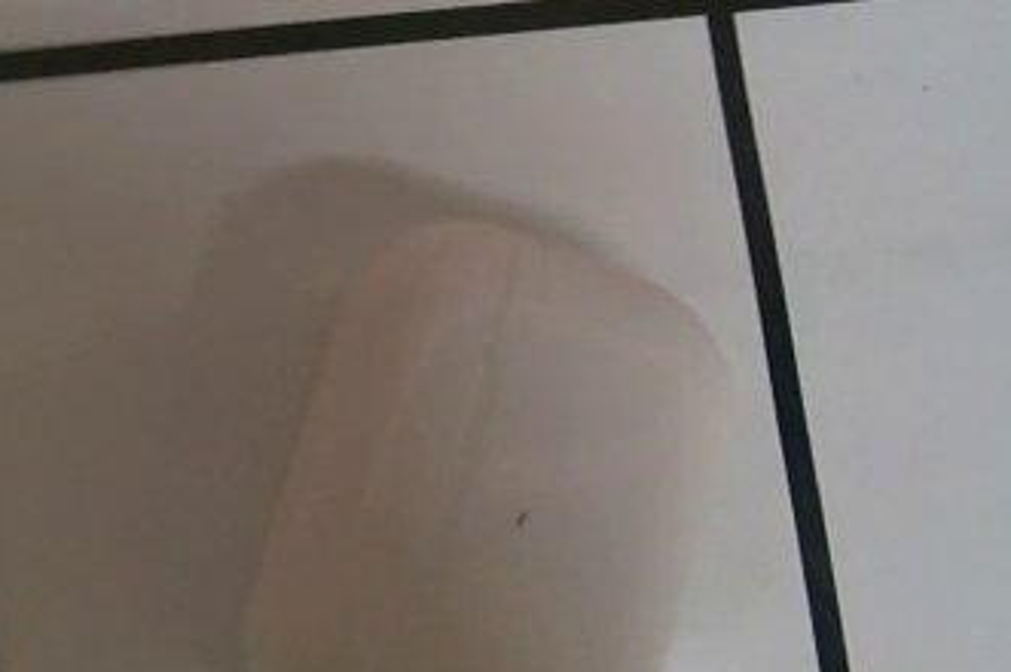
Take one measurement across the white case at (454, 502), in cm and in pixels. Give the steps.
Actual span ~ 4.5 cm
Opposite edges: (292, 457), (686, 568)
Span in the image = sqrt((686 - 292)**2 + (568 - 457)**2) = 409 px
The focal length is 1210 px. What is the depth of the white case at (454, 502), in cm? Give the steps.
Depth = focal length * actual span / span in the image = 1210 * 4.5 / 409 = 13.3 cm
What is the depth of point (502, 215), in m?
0.147
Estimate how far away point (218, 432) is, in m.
0.140
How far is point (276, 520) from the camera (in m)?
0.137
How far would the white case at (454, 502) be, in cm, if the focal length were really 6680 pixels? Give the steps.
Depth = focal length * actual span / span in the image = 6680 * 4.5 / 409 = 73.5 cm
